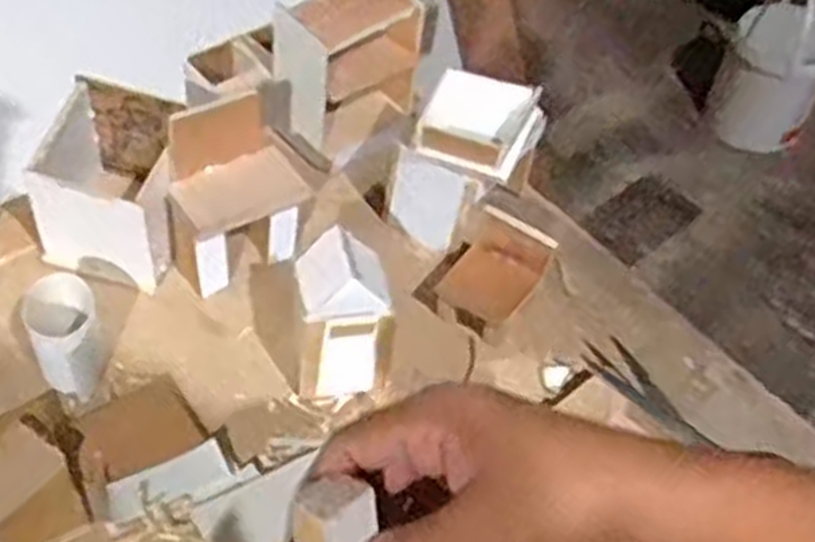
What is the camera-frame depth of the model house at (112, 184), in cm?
64.8
